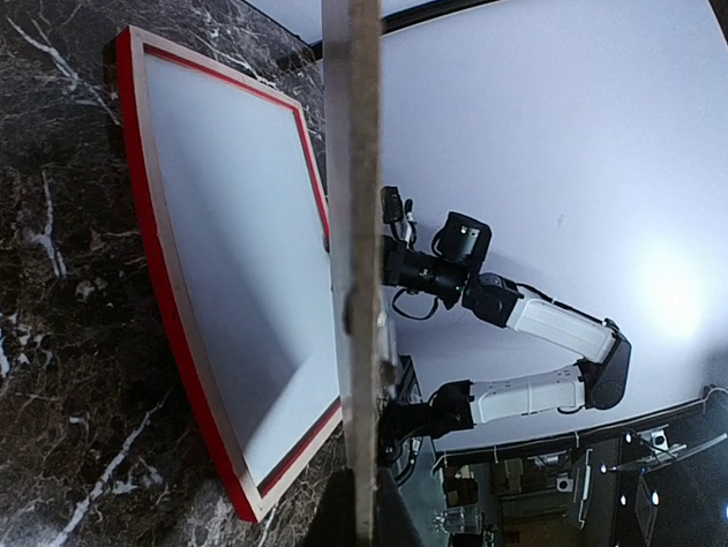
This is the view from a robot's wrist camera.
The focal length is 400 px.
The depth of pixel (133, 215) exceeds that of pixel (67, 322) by 0.068 m.
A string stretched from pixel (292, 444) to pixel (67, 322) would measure 0.260 m.
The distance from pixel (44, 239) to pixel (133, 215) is 0.081 m.
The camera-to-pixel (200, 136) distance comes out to 0.347 m.
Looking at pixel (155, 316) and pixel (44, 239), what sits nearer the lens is pixel (44, 239).
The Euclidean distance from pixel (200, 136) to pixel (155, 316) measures 0.185 m.
